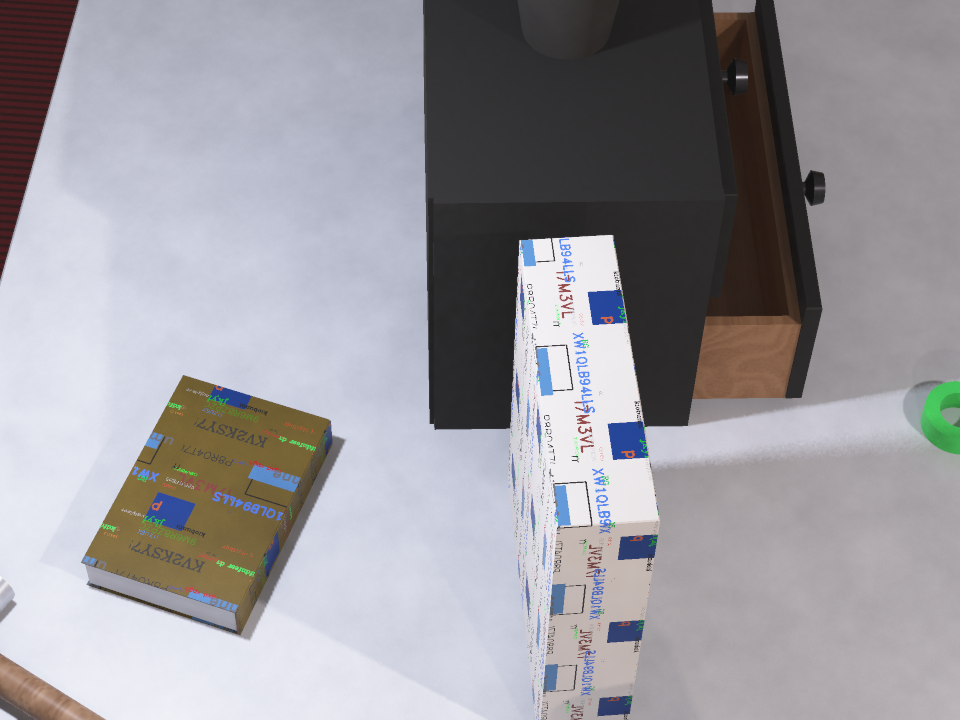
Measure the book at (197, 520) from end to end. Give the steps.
Physical size ≈ 17.4 cm
Endpoints: (156, 607), (257, 398)
Size in pixels = sqrt((257 - 156)^2 + (607 - 398)^2) = 232 px
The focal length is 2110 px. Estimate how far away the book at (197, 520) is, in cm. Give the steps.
Depth = focal length * physical size / size in pixels = 2110 * 17.4 / 232 = 158.2 cm
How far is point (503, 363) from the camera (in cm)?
151.4
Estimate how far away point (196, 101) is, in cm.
177.4
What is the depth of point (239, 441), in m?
1.531
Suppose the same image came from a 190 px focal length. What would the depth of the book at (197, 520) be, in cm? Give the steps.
Depth = focal length * physical size / size in pixels = 190 * 17.4 / 232 = 14.2 cm
